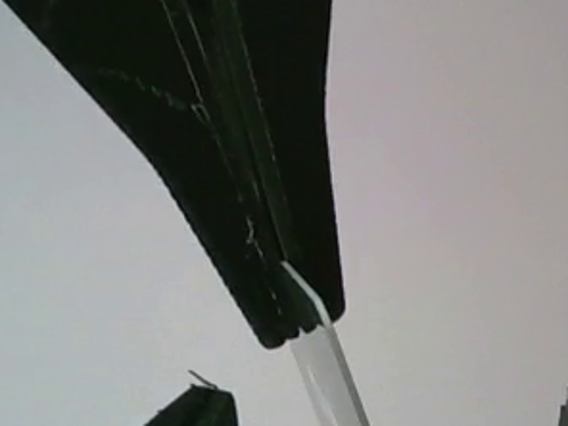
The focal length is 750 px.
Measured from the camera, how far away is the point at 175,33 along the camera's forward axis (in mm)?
87

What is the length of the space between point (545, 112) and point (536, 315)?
17.1 centimetres

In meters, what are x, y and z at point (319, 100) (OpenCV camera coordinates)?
(0.005, -0.014, 0.093)

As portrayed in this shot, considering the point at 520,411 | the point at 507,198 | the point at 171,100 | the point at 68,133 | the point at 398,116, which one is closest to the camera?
the point at 171,100

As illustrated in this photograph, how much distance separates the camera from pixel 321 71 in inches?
3.60

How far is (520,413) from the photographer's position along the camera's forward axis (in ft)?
1.77

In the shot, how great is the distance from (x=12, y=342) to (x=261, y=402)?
221mm

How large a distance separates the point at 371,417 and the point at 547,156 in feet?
0.82

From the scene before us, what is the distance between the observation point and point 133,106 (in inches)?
3.51

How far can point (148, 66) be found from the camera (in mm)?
87

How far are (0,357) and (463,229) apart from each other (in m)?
0.39

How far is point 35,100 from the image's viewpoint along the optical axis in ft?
2.40

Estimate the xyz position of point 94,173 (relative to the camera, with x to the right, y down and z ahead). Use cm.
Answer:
(-16.4, -3.6, 69.0)

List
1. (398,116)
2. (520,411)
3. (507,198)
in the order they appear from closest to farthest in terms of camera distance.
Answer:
(520,411)
(507,198)
(398,116)

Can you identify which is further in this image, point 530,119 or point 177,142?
point 530,119

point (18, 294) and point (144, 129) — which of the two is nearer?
point (144, 129)

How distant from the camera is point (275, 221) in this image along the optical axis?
100 mm

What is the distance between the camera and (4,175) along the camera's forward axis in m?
0.71

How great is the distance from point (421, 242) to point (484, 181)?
0.07m

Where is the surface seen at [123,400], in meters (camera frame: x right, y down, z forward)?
(-0.123, 0.145, 0.623)

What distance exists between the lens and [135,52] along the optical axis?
86 millimetres

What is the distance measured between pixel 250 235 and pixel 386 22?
59.9cm

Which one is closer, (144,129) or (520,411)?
(144,129)
